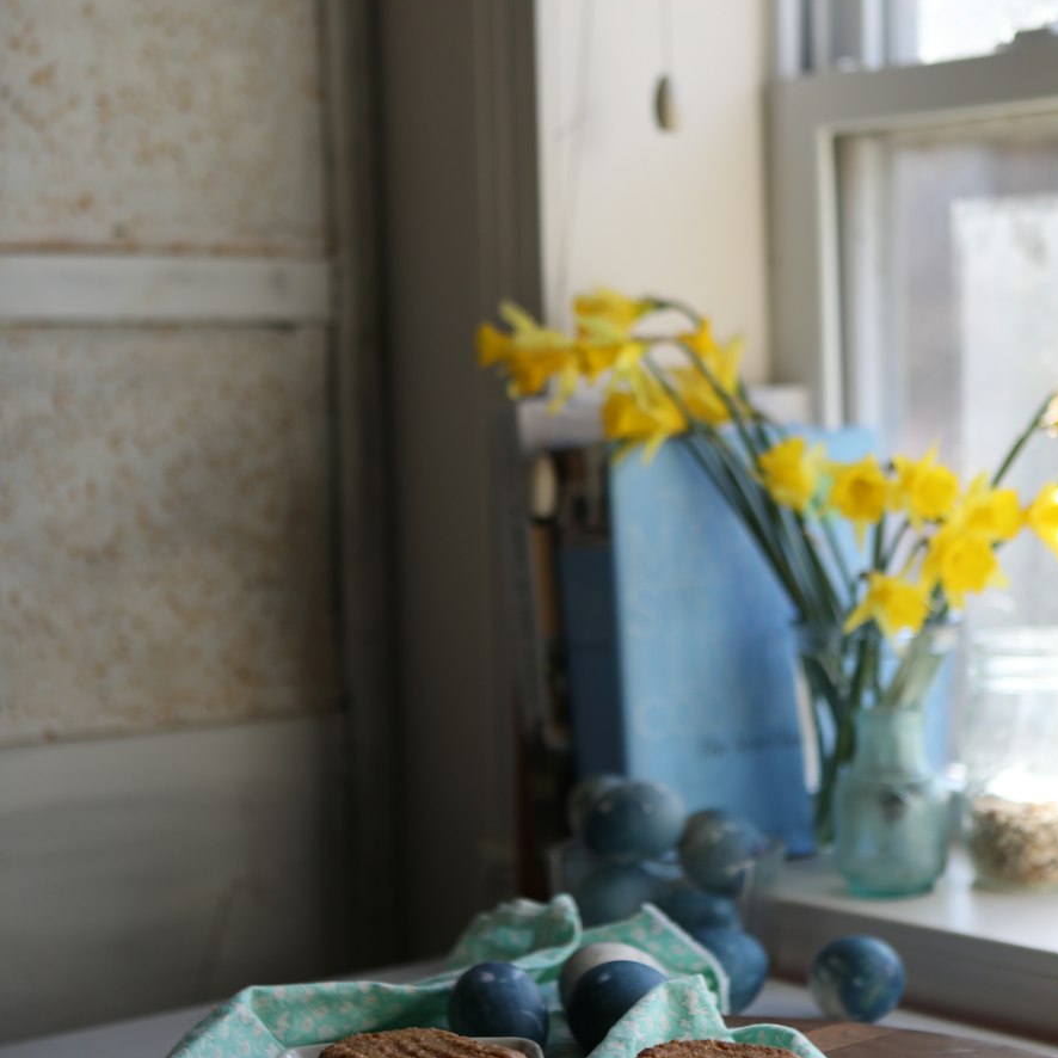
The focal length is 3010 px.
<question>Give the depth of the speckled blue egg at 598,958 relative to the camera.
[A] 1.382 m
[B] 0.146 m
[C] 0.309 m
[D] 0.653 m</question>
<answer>A</answer>
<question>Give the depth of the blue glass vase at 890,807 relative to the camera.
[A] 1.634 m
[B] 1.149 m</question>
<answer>A</answer>
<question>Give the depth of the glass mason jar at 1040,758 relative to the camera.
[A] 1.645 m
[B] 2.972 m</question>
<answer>A</answer>
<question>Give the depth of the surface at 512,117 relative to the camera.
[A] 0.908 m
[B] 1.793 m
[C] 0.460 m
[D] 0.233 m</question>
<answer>B</answer>
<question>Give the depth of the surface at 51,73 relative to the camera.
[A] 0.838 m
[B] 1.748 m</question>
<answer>B</answer>
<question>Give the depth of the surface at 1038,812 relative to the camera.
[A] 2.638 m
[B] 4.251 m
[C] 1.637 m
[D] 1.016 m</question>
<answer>C</answer>
